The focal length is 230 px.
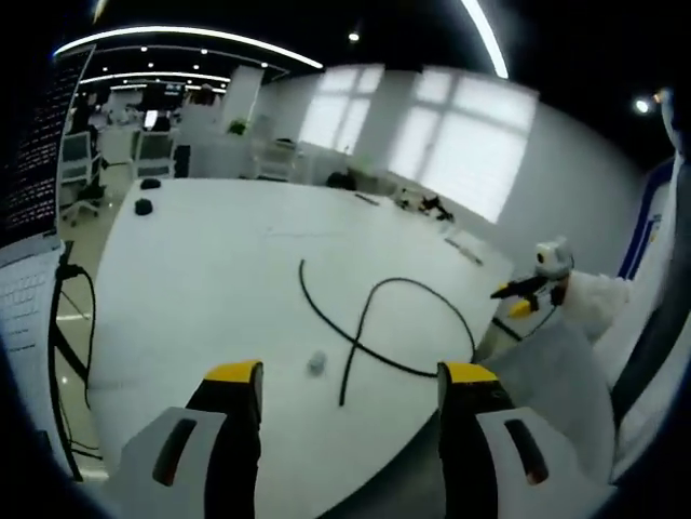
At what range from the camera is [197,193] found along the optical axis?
2.329 ft

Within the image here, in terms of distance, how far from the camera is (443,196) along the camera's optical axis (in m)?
2.419

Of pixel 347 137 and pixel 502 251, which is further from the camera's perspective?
pixel 347 137

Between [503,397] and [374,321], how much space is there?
38.9cm

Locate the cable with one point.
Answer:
(364, 313)

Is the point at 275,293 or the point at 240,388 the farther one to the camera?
the point at 275,293

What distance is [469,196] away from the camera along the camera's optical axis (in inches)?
87.19

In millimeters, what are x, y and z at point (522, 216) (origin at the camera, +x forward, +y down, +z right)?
(1843, -469, 1800)

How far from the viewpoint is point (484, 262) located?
120.6 cm

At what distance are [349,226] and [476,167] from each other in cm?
205.2

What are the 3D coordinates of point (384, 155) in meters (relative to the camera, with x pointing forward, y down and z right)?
(2.828, -1.441, 0.489)

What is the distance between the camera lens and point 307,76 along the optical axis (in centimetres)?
354.3

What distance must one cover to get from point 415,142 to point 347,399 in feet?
9.572

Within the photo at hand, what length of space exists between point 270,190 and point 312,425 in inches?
38.69

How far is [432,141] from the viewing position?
7.734ft

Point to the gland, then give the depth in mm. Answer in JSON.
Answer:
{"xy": [316, 362], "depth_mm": 313}

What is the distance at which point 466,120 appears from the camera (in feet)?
6.581

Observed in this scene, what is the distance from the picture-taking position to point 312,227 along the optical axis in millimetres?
759

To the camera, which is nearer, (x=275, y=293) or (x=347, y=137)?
(x=275, y=293)
